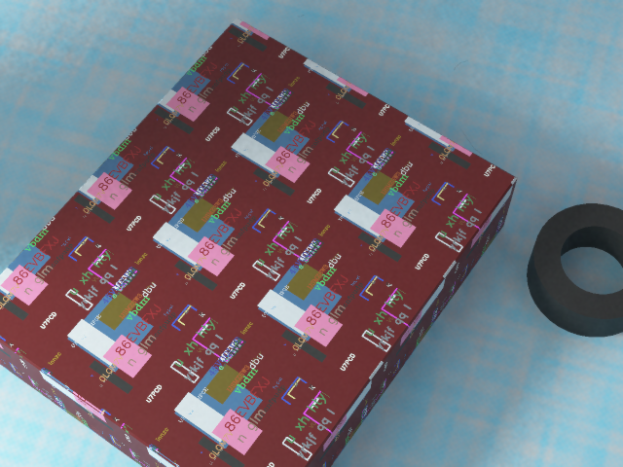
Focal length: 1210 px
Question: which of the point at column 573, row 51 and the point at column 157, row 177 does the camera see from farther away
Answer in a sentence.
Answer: The point at column 573, row 51 lies farther out.

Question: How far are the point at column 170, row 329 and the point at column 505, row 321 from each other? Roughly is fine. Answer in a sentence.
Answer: That's roughly 0.15 meters.

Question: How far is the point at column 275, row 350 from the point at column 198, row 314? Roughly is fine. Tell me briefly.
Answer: ~0.03 meters

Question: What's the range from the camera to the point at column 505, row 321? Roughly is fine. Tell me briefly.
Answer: Around 0.51 meters.

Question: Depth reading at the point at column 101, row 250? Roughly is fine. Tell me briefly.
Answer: Roughly 0.48 meters.

